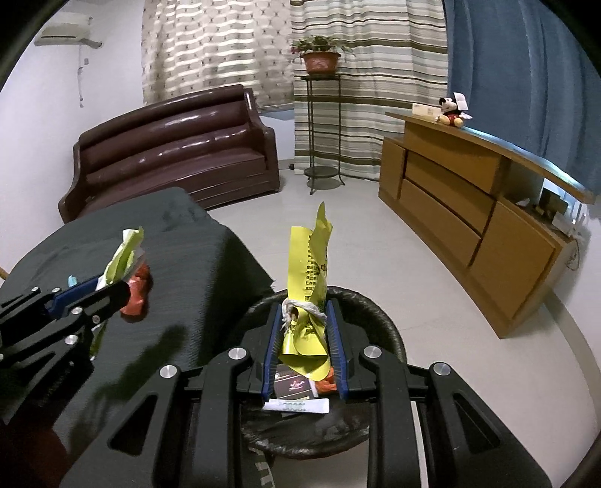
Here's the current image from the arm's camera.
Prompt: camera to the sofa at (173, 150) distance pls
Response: 160 cm

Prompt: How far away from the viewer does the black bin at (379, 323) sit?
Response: 28 cm

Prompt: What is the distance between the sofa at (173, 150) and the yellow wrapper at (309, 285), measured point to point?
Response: 206 cm

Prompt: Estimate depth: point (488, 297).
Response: 73 cm

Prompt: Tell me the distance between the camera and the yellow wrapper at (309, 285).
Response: 11 cm

